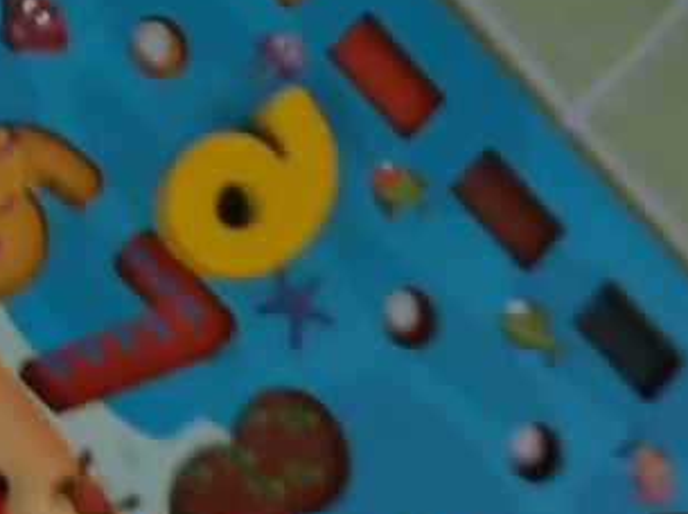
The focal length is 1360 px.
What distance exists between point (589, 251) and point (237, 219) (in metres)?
0.08

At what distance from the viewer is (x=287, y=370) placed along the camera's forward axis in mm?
274

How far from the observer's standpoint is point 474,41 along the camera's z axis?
0.966 feet

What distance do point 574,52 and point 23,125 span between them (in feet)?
0.40

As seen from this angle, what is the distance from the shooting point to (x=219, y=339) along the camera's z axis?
26.9cm

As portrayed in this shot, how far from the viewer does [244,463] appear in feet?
0.88

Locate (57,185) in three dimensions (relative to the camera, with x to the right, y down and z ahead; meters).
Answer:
(-0.055, -0.014, 0.259)

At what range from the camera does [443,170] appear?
0.29 m

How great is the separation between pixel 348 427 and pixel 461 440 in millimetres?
25

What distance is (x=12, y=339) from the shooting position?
25.3cm

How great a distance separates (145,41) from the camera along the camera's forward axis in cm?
26.8

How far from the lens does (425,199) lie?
11.32 inches

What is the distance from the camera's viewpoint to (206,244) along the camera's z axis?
0.26 m

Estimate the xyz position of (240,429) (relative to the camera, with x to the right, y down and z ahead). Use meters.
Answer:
(-0.020, 0.034, 0.269)

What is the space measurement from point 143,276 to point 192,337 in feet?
0.05

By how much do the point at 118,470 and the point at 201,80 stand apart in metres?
0.08

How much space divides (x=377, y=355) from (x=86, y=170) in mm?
71

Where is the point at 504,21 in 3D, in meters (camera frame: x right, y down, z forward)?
(0.034, -0.051, 0.301)
